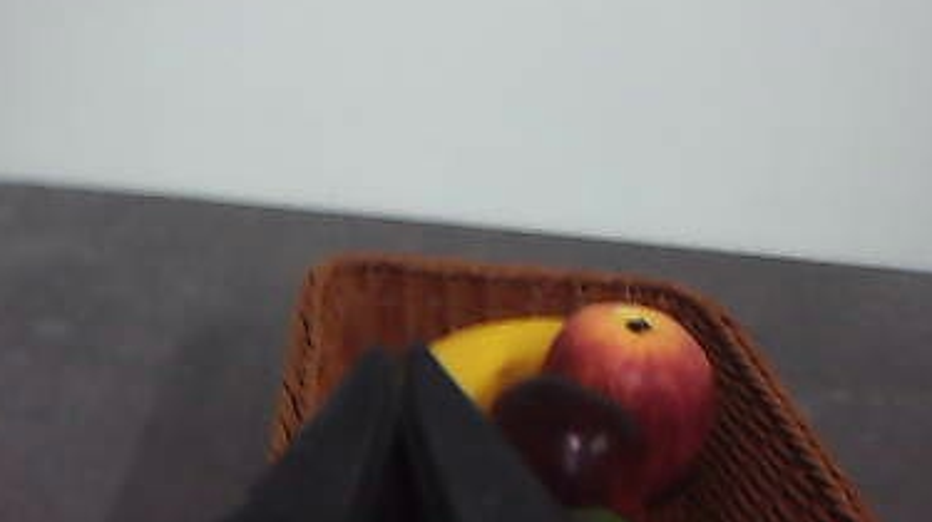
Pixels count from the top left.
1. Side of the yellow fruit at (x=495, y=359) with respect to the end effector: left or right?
Right.
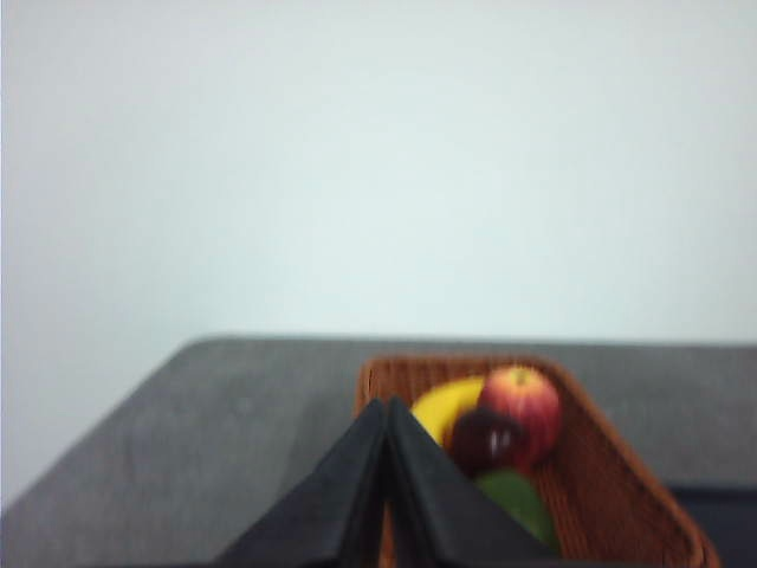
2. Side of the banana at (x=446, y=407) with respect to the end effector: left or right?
Right.
